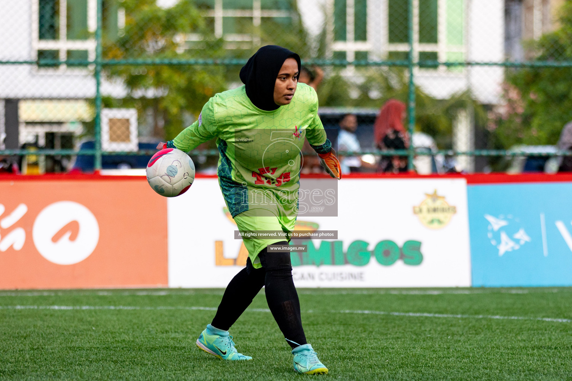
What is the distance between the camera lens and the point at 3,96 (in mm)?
29453

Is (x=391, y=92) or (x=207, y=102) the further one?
(x=391, y=92)

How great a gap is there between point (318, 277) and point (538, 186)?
2.55m

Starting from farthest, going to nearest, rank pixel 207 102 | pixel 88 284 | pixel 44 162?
1. pixel 44 162
2. pixel 88 284
3. pixel 207 102

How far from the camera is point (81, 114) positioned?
115 ft

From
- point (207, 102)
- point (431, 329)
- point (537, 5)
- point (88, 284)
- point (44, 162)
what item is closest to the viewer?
point (207, 102)

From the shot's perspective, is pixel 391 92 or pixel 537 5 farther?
pixel 537 5

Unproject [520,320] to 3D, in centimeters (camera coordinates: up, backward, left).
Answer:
(-96, -1026, -172)

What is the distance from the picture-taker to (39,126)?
794 inches

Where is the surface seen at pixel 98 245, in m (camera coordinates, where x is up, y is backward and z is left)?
(-0.55, -14.03, 1.89)

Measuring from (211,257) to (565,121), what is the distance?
23511 mm

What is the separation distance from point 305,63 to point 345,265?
2264 millimetres

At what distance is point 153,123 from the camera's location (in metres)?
35.2

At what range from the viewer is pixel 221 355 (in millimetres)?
7648

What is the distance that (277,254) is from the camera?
23.5 ft

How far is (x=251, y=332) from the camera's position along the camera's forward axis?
9.45 metres

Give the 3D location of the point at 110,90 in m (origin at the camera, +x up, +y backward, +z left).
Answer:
(2.88, -40.03, 5.02)

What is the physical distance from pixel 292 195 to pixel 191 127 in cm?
67

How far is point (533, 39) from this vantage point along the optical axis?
38.4m

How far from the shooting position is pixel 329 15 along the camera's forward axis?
3931cm

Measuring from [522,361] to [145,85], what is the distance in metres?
23.6

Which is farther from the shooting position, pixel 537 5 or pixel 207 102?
pixel 537 5

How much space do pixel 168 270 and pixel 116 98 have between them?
65.6ft
